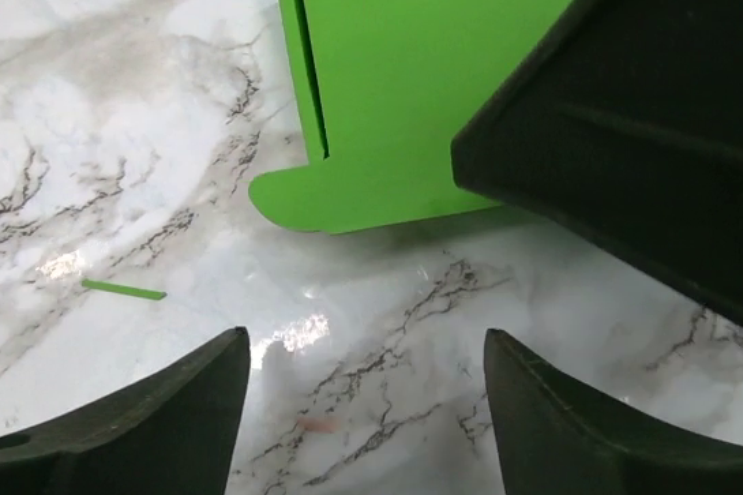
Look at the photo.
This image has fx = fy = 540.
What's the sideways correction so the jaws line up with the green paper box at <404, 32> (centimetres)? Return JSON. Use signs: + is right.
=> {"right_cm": 1.1}
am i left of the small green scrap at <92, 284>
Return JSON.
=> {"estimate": false}
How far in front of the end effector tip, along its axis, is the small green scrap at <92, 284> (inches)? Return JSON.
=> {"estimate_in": 1.1}
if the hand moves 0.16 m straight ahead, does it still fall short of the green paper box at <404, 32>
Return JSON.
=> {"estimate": false}
